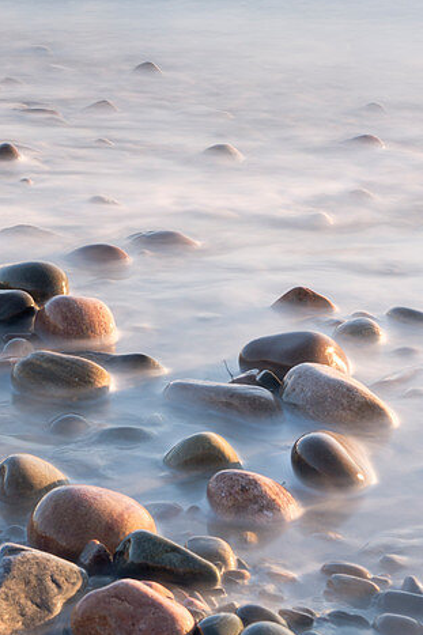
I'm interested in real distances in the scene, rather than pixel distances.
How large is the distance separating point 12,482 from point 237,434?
0.65 metres

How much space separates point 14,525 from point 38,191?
278cm

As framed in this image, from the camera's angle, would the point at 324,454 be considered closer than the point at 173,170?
Yes

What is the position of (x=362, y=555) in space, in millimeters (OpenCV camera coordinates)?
(313, 490, 2242)

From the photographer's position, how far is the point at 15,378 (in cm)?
288

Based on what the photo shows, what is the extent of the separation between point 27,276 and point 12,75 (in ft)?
18.1

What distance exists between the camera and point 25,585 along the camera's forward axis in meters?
1.93

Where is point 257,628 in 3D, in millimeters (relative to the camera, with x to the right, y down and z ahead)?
(73, 517, 1801)

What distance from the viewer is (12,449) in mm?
2558

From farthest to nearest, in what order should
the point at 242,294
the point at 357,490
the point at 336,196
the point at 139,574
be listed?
the point at 336,196 > the point at 242,294 > the point at 357,490 > the point at 139,574

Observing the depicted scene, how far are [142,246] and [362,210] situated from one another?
1265 mm

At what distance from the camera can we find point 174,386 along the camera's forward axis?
2.87 m

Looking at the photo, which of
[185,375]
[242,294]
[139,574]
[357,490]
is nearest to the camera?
[139,574]

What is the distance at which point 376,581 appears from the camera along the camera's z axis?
214 centimetres

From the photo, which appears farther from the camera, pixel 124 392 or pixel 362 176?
pixel 362 176

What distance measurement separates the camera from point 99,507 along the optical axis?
2.11 metres

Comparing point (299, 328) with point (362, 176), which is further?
point (362, 176)

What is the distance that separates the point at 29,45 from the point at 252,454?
8.53 meters

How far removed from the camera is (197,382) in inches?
112

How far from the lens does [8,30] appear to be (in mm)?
11220

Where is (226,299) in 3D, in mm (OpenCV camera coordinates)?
(52, -69, 3630)

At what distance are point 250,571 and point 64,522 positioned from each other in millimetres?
393

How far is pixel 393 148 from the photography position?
20.3 feet
